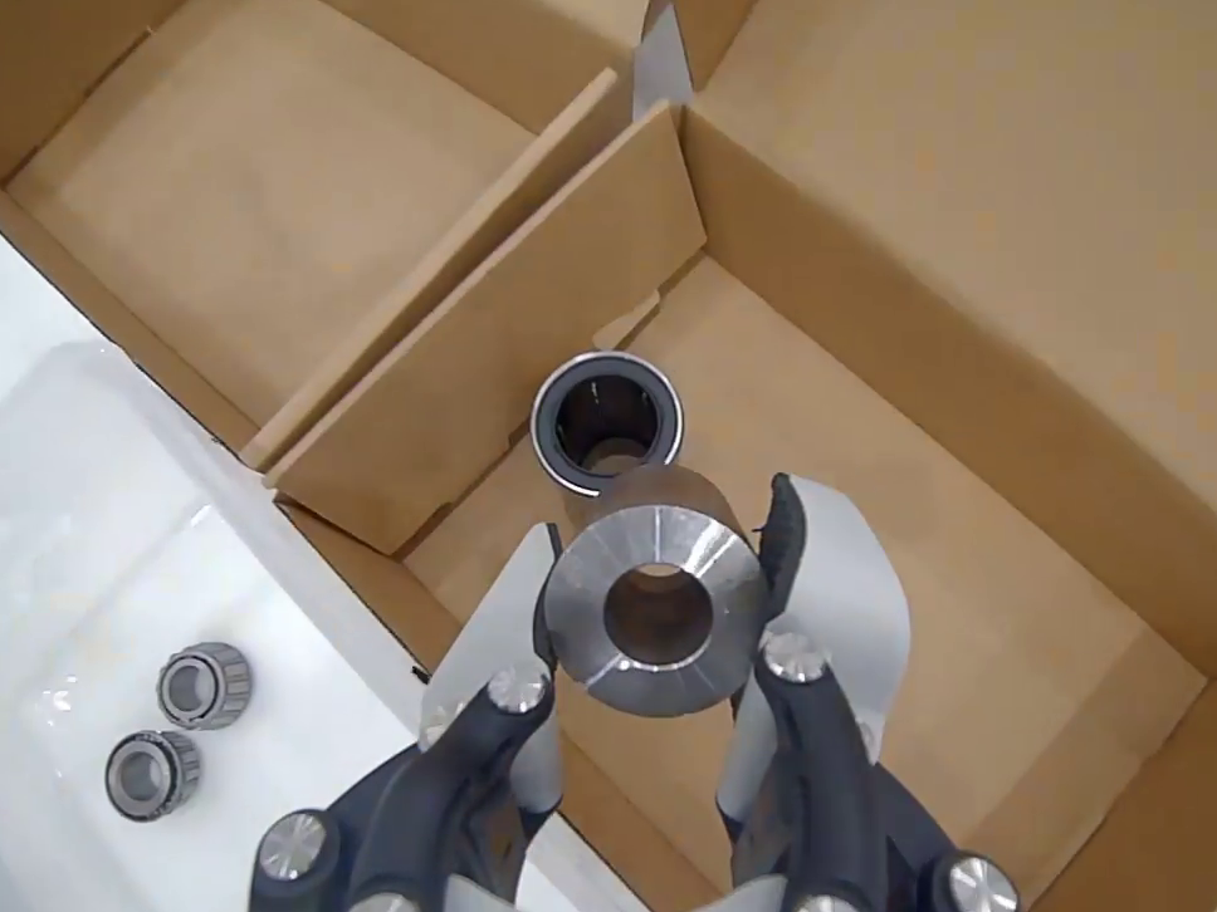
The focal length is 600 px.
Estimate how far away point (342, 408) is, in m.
0.207
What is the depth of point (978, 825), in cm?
23.0
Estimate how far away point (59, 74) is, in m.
0.300
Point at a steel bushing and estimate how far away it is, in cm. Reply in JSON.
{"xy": [204, 689], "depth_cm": 25.3}
